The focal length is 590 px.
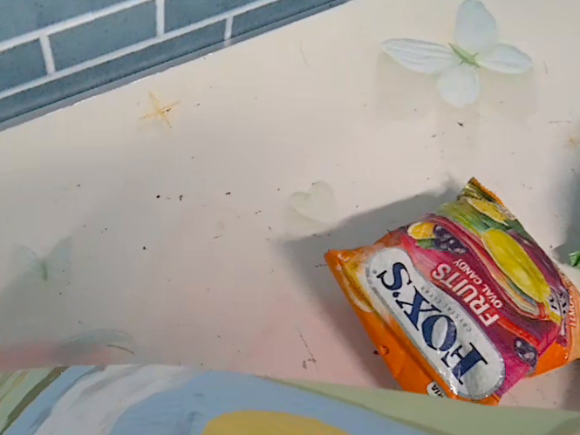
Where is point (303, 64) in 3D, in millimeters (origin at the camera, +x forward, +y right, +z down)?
(506, 4, -111)

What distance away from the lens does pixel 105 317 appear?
0.368m

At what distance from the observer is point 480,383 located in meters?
0.341

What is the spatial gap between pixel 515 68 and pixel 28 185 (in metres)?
0.401

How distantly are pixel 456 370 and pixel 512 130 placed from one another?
225 mm

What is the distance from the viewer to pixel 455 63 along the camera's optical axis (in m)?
0.533

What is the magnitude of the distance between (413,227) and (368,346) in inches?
3.00

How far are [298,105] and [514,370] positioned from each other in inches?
9.58

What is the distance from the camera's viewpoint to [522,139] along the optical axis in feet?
1.649

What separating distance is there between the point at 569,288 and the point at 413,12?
26.2 centimetres

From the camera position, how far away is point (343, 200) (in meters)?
0.446

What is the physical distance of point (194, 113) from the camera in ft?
1.521

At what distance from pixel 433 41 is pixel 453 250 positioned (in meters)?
0.222

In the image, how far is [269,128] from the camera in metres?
0.468

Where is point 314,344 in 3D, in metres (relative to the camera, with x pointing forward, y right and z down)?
(0.385, 0.013, 0.080)

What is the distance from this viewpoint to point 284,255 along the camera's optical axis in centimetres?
41.4

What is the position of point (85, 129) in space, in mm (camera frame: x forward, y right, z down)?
(439, -159, -61)

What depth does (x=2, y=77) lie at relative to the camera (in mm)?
425
